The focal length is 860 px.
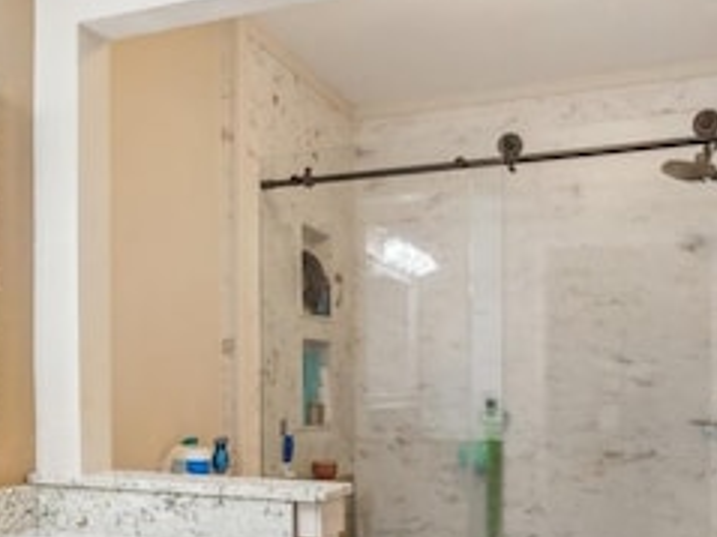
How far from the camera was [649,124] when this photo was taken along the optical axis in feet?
12.1

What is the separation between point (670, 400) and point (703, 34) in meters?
1.29

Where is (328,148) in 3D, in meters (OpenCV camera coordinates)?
(-0.15, -0.48, 3.75)

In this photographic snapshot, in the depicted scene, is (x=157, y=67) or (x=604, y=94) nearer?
(x=157, y=67)

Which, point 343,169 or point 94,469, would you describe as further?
point 343,169

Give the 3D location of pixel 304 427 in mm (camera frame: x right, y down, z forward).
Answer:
(-218, 617, 3253)

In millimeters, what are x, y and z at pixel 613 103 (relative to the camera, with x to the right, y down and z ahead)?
(959, -612, 3722)

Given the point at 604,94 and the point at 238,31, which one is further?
the point at 604,94

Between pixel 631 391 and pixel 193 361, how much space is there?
172cm

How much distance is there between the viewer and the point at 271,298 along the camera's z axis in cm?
312

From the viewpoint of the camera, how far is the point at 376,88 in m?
3.76

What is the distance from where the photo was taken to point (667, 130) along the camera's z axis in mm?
3641

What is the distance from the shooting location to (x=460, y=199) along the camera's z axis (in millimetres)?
3543

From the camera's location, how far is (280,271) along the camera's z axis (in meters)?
3.20

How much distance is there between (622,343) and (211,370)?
161 centimetres

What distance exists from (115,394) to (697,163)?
2.06 meters

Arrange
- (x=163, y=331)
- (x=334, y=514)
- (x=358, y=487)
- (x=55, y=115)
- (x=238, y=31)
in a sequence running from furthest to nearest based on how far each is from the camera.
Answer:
(x=358, y=487)
(x=238, y=31)
(x=163, y=331)
(x=55, y=115)
(x=334, y=514)

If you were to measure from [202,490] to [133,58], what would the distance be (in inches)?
53.7

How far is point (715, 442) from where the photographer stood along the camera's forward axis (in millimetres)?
3229

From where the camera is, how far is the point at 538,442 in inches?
136

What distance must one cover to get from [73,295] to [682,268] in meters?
2.30

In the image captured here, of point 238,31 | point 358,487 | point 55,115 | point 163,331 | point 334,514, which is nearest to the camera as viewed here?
point 334,514

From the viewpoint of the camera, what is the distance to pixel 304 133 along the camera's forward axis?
3524 millimetres
